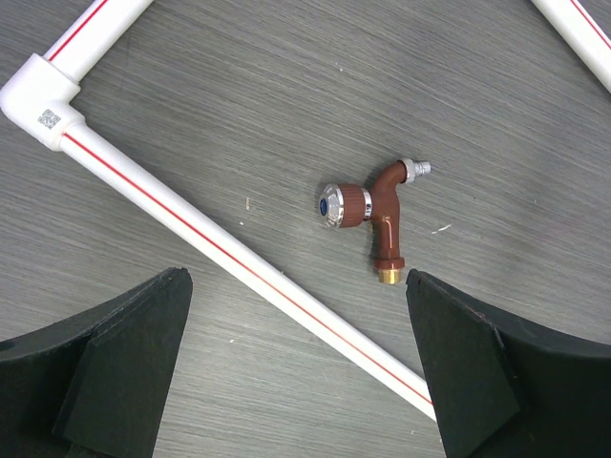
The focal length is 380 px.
With y pointing up, when moving the mouse from the white floor pipe at (569, 18) to the low white frame pipe at (36, 97), is the vertical offset positive or negative?
(a) positive
(b) negative
-> (b)
If a person described the copper faucet as being to the left of the white floor pipe at (569, 18) here, did they get it right?
(a) no
(b) yes
-> (b)
If the robot turned its wrist camera as little as possible so that the low white frame pipe at (36, 97) ended up dead centre, would it turn right or left?
(a) right
(b) left
-> (b)
To spot the white floor pipe at (569, 18) near the beginning of an edge-to-edge sweep of the photo, should the sweep begin at the left or right edge?
(a) right
(b) left
-> (a)
Rotate the picture so its right edge becomes the top. Is the low white frame pipe at (36, 97) now above or below the copper faucet?
(a) below
(b) above
-> (a)
